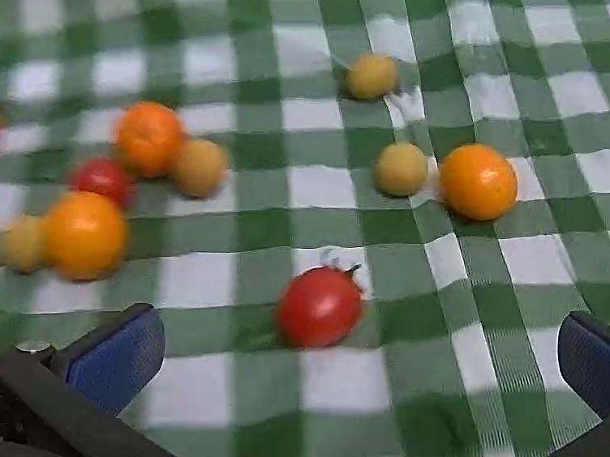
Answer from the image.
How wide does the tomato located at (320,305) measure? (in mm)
34 millimeters.
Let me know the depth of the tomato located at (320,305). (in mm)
227 millimeters.
